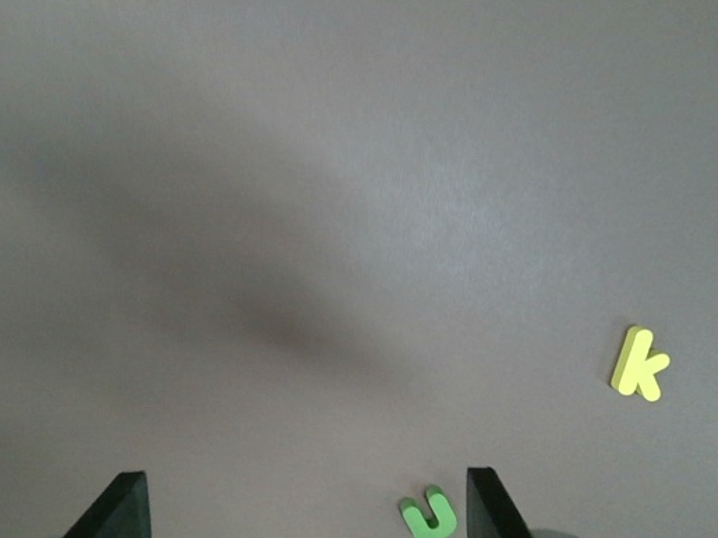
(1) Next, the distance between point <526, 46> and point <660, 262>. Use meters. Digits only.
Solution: 0.120
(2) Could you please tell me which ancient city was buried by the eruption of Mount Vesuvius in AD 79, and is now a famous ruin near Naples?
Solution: Pompeii
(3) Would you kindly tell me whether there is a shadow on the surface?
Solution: Yes, there is a shadow
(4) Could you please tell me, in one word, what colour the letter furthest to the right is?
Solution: Yellow
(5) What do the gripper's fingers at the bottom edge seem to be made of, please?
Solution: Dark plastic or rubber
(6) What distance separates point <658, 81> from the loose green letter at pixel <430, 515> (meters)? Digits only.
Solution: 0.233
